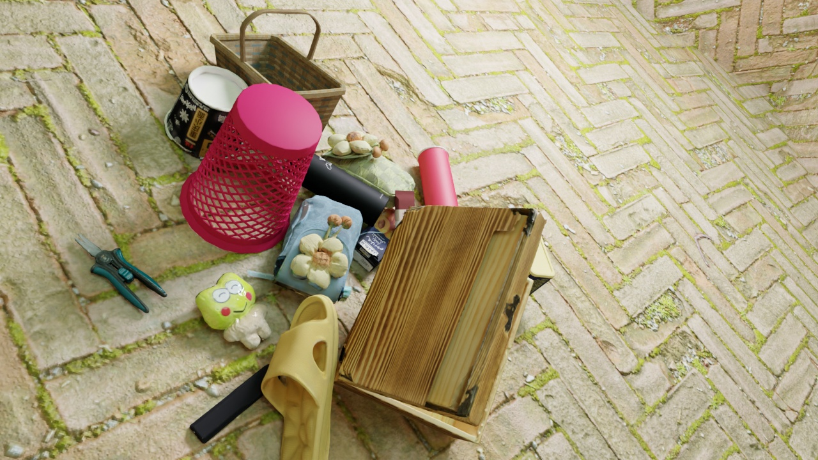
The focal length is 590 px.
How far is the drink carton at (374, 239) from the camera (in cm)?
107.6
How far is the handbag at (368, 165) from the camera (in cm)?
110.5
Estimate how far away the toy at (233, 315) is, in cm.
85.5
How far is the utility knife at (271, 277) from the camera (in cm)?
95.4
